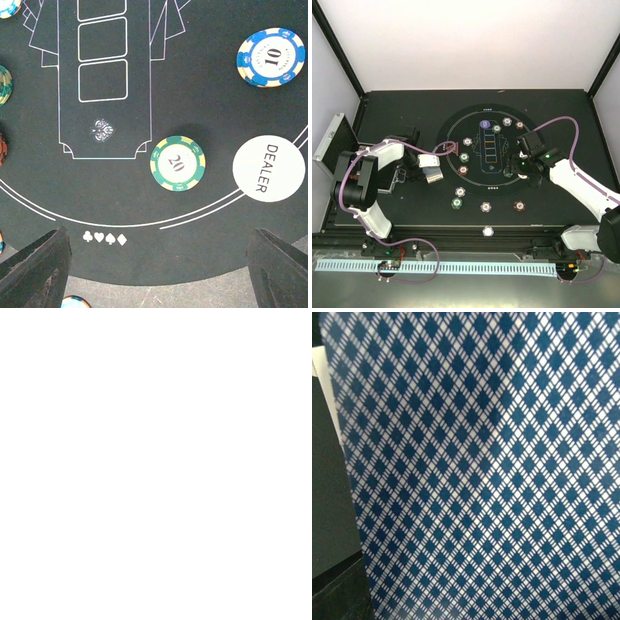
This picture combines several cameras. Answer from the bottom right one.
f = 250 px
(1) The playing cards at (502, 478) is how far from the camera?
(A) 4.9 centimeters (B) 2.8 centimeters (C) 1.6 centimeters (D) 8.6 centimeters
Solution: A
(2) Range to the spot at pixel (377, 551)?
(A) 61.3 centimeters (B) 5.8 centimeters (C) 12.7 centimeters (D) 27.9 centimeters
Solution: B
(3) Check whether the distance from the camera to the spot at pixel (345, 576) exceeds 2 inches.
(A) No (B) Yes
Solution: B
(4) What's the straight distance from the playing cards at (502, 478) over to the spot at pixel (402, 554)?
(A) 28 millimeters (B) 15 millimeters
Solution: A
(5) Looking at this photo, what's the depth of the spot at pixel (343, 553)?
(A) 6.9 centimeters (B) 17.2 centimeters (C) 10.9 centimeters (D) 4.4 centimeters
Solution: C
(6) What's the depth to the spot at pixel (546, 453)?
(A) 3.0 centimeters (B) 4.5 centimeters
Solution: B
